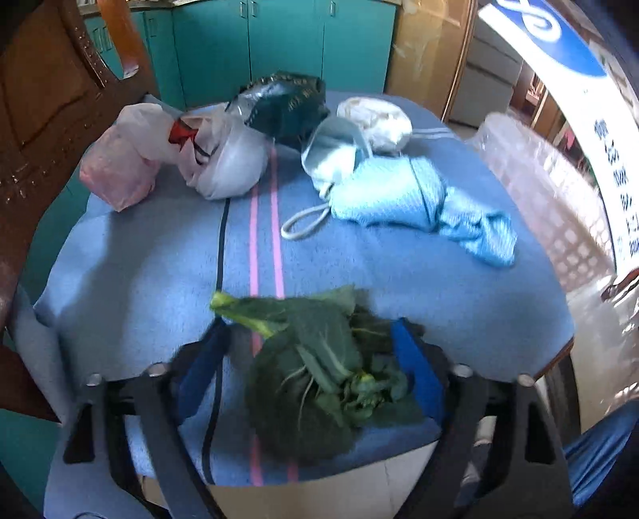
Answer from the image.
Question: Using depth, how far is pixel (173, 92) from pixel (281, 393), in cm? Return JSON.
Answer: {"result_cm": 146.6}

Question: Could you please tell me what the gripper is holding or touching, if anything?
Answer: Leafy green vegetables, it appears.

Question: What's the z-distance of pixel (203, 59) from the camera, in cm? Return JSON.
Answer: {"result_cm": 95.3}

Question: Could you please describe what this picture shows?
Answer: A two-sided black and blue gripper reaches toward a table with a blue cover, where leafy greens, plastic bags and a light blue textured cloth are lying, with teal cabinets in the background.

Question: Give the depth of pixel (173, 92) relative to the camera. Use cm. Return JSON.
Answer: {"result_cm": 95.0}

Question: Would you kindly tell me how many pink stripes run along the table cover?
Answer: There are two pink stripes.

